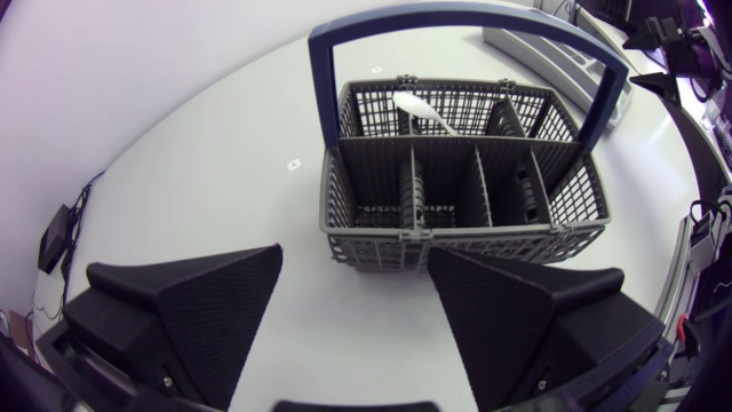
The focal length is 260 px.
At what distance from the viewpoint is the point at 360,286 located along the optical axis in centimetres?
24.7

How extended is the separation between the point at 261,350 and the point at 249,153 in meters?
0.275

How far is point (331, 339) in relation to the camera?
222 millimetres

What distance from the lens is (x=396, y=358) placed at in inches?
8.00

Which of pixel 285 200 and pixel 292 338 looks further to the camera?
pixel 285 200

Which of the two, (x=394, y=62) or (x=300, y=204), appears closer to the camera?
(x=300, y=204)

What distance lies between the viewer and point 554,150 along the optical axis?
0.170m

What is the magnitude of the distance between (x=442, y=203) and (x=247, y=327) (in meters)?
0.221

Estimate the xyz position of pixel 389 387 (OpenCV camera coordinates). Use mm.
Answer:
(32, 187, 188)

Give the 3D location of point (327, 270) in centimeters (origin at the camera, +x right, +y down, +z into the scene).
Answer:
(-2.9, 8.8, 26.1)

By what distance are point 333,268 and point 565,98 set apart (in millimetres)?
483

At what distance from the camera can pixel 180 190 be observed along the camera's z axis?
14.11 inches

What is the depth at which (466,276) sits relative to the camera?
0.073 m

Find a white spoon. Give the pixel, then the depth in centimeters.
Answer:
(422, 111), 21.3 centimeters

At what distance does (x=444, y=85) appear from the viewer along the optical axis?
0.219 meters

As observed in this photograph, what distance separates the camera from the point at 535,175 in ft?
0.549

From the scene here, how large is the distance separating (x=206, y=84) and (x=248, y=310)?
0.625 meters

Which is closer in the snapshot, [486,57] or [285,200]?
[285,200]
